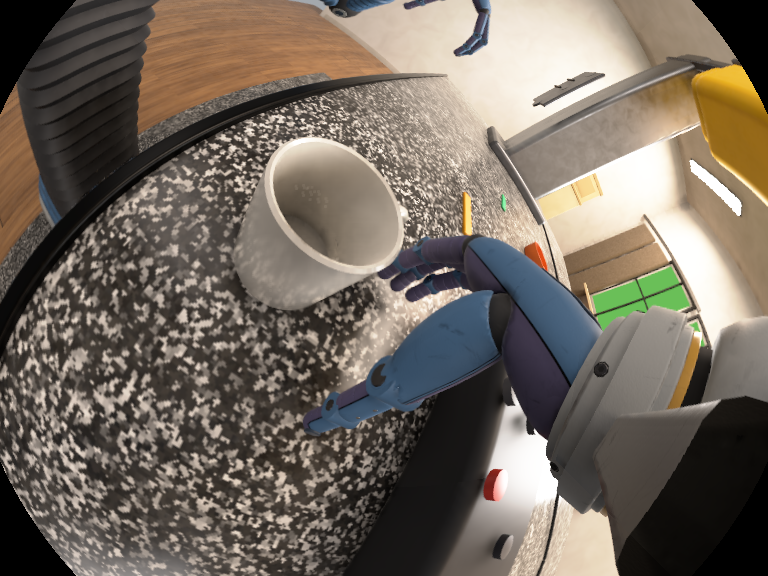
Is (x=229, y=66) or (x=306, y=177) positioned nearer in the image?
(x=306, y=177)

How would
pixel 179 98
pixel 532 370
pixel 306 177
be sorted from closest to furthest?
pixel 532 370 → pixel 306 177 → pixel 179 98

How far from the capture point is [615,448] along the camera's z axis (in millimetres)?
20

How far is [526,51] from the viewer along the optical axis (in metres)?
2.148

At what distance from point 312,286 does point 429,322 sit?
0.209 ft

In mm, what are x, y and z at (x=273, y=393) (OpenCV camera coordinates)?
(-73, 70, 147)

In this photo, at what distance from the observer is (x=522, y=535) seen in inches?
6.26

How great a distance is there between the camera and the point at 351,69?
221.6cm

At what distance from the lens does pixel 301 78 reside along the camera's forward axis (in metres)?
1.548

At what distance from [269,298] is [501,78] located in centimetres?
448.8

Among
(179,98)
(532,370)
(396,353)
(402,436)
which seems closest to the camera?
(532,370)

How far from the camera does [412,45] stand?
267.4 centimetres

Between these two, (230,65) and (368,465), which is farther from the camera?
(230,65)

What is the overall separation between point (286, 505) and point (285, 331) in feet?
0.419

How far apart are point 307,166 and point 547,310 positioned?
15.0 cm

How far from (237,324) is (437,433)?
0.184m

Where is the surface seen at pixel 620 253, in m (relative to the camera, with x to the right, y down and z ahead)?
(4.278, -0.624, 3.151)

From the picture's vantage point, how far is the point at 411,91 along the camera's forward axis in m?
0.546

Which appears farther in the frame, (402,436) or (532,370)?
(402,436)

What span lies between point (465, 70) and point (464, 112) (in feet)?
10.614

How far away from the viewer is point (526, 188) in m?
1.080

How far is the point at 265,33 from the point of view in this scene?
4.730ft

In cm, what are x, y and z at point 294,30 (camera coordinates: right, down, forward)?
(-107.7, -309.7, 178.1)
